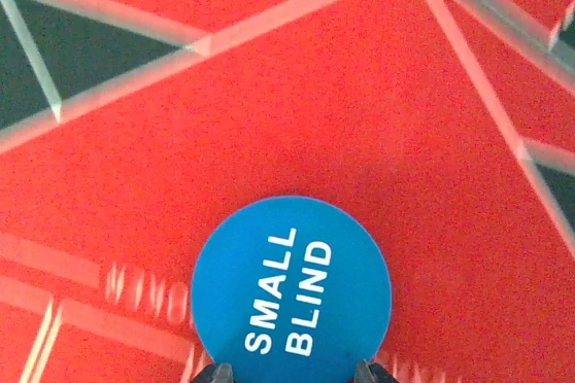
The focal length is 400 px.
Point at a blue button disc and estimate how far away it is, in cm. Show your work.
Pixel: (290, 296)
Opposite edges: (224, 363), (362, 225)
Size in the image = sqrt((362 - 224)^2 + (363 - 225)^2) = 195 px
Real size: about 4.6 cm
Depth = focal length * real size / size in the image = 400 * 4.6 / 195 = 9.4 cm
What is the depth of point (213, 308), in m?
0.093
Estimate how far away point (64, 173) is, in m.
0.102
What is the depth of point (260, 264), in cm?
9.4
